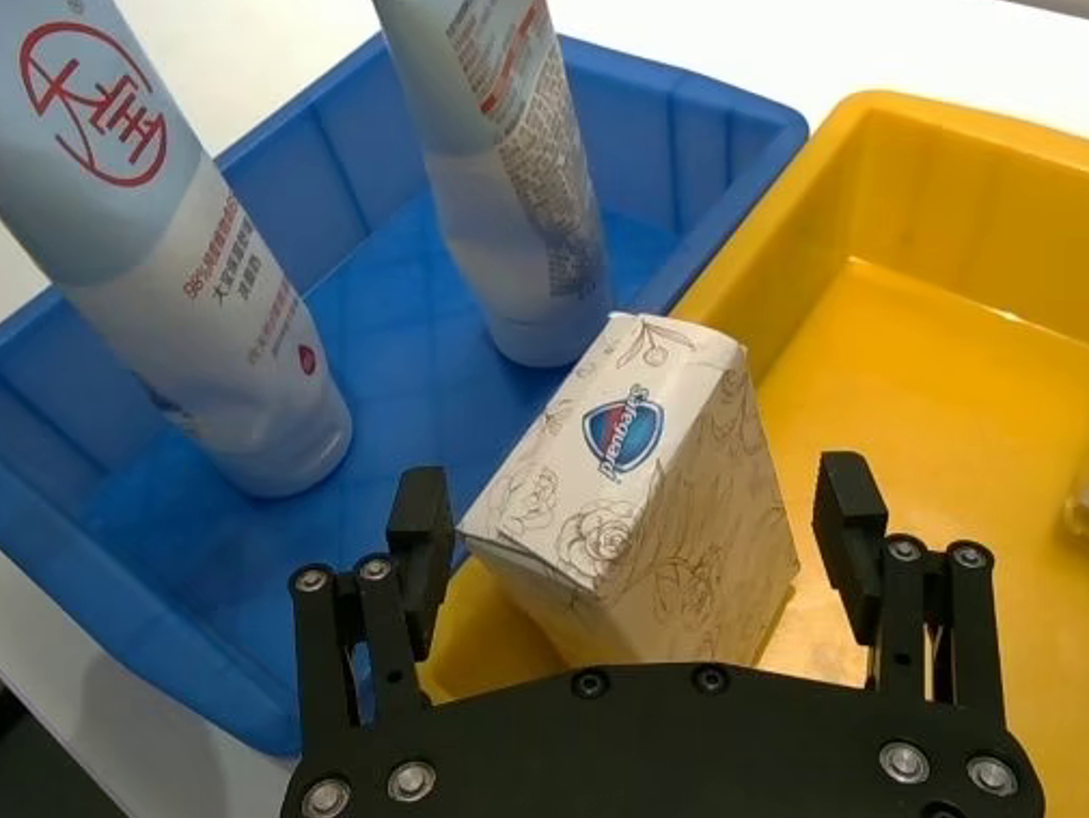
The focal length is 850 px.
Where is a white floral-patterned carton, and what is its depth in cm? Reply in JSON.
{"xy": [641, 512], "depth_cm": 14.4}
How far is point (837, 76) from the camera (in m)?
0.39
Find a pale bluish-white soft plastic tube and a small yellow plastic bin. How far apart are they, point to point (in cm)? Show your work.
Pale bluish-white soft plastic tube: at (134, 212), depth: about 20.0 cm
Small yellow plastic bin: at (986, 167), depth: about 25.6 cm
Difference in the image plane: about 22.9 cm
Depth difference = 25.6 - 20.0 = 5.6 cm
Total distance = sqrt(difference in the image plane^2 + depth difference^2) = sqrt(22.9^2 + 5.6^2) = 23.6 cm
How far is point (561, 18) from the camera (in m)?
0.45
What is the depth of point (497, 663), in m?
0.20
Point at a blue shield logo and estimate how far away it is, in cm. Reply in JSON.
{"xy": [628, 434], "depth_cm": 16.0}
